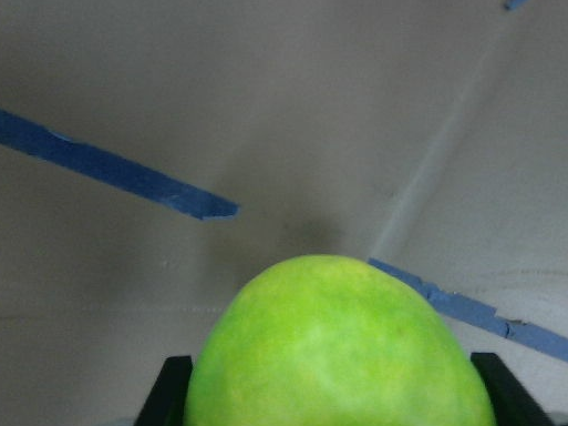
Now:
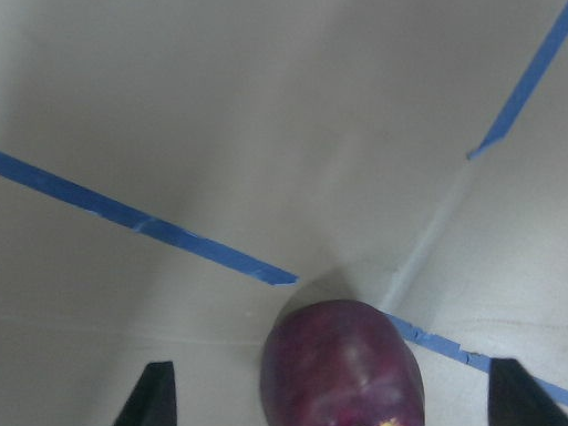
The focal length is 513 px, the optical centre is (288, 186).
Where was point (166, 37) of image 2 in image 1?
out of view
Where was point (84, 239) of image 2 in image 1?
out of view
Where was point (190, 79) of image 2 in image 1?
out of view
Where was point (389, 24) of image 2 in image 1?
out of view
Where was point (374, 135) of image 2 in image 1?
out of view
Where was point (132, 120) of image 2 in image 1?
out of view
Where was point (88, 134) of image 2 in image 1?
out of view
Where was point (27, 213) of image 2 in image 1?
out of view
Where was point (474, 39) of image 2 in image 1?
out of view
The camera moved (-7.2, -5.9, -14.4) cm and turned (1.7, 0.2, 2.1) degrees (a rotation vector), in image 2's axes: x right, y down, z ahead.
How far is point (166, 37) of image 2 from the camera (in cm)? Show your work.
In image 1: out of view, so can't triangulate
Depth ≈ 25.2 cm
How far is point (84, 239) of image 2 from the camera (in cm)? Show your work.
In image 1: out of view, so can't triangulate
Depth ≈ 27.2 cm
